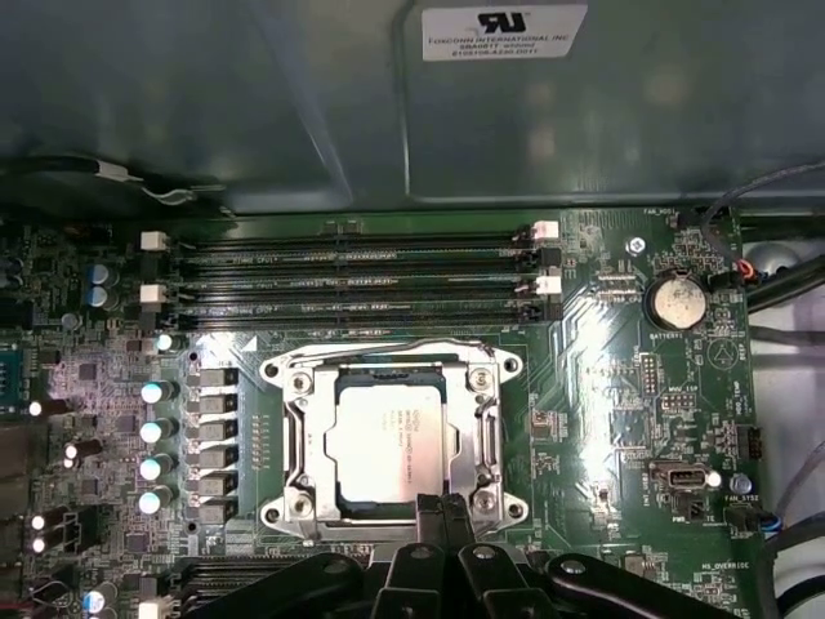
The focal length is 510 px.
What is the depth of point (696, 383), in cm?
20.0
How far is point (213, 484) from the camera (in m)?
0.191
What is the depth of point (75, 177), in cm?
16.5
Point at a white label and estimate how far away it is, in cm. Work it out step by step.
Pixel: (485, 32)
Opposite edges: (423, 35), (576, 31)
Size in pixels = sqrt((576 - 423)**2 + (35 - 31)**2) = 153 px
True size ~ 2.9 cm
Distance from the camera = focal length * true size / size in pixels = 510 * 2.9 / 153 = 9.7 cm
